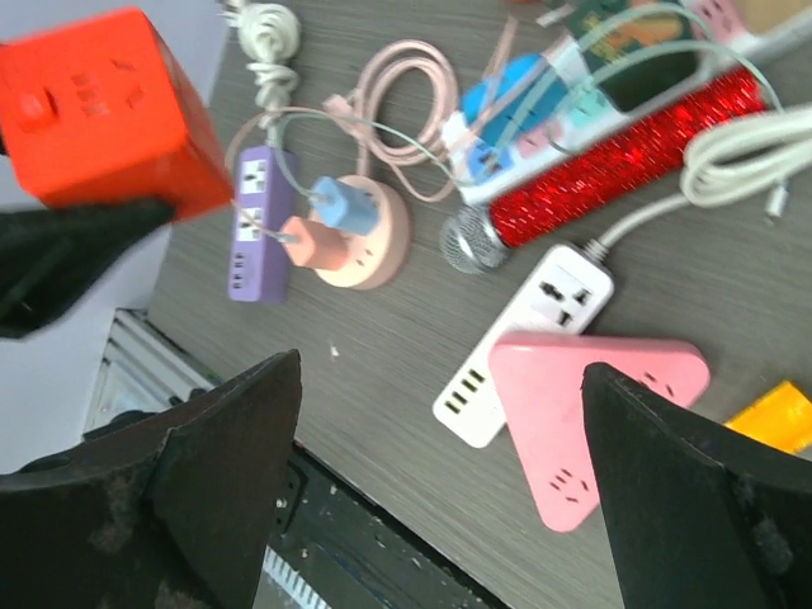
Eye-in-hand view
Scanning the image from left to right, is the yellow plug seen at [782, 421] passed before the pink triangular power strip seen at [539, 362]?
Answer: no
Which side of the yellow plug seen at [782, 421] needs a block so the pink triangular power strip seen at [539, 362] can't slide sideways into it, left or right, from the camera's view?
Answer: left
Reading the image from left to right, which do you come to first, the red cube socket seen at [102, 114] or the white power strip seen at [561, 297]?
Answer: the red cube socket
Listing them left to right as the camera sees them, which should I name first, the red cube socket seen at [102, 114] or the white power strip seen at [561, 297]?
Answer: the red cube socket
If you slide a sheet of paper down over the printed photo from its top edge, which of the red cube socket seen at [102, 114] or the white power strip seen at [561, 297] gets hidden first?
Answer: the red cube socket
